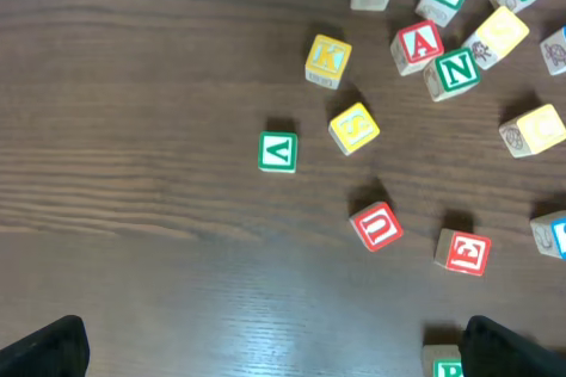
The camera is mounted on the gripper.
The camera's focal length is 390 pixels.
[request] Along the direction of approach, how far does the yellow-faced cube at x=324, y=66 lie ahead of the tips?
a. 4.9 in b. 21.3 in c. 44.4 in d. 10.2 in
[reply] d
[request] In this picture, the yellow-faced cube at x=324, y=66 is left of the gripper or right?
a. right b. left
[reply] a
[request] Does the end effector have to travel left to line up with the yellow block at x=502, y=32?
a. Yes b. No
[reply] b
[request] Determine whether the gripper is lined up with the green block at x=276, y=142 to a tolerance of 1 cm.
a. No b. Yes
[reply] a
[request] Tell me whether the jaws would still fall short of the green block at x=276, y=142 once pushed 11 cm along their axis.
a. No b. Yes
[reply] b
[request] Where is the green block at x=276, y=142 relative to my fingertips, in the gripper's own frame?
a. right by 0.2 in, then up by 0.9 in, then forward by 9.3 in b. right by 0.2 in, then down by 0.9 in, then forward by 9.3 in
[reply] b
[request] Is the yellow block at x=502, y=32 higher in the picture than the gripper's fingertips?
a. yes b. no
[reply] a
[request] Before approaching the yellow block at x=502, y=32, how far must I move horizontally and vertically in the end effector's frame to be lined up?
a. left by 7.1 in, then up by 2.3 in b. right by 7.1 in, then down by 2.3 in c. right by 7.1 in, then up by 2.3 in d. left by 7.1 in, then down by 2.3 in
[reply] c
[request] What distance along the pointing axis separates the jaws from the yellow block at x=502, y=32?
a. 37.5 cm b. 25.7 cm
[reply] b
